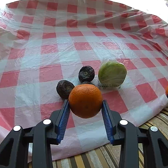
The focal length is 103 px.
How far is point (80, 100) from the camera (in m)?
0.11
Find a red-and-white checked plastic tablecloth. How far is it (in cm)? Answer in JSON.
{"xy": [52, 47], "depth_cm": 31.6}
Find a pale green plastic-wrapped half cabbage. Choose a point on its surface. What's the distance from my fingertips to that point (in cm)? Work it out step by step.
Where the fingertips would meet: at (86, 104), depth ≈ 13.1 cm
Pale green plastic-wrapped half cabbage: at (112, 73), depth ≈ 20.7 cm
Ahead = object depth − fingertip depth = 20.7 − 13.1 = 7.6 cm
Right of the fingertips ≈ 5.4 cm
Down from the fingertips ≈ -4.3 cm
Total distance = √(ahead² + right² + down²) = √(7.6² + 5.4² + (-4.3)²) = 10.3 cm
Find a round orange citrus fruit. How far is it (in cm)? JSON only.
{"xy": [85, 100], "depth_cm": 10.7}
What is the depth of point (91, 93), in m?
0.11
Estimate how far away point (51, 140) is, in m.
0.06
